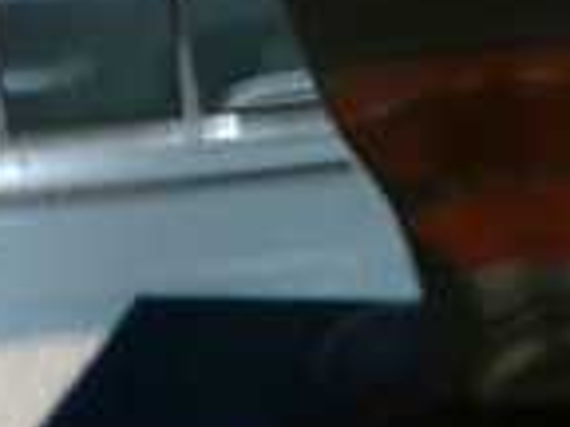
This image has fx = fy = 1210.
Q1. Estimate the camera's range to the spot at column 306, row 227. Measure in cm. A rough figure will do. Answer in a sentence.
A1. Measured from the camera, the spot at column 306, row 227 is 18cm away.

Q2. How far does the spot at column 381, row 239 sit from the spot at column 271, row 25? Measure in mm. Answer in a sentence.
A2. The spot at column 271, row 25 and the spot at column 381, row 239 are 36mm apart.

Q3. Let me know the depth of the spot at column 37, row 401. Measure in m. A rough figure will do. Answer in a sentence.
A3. Measured from the camera, the spot at column 37, row 401 is 0.26m away.

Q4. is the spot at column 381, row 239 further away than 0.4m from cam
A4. no

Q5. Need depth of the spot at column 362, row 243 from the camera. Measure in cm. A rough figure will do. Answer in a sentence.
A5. From where the picture was taken, the spot at column 362, row 243 is about 18cm away.

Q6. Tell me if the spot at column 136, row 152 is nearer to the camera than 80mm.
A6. no

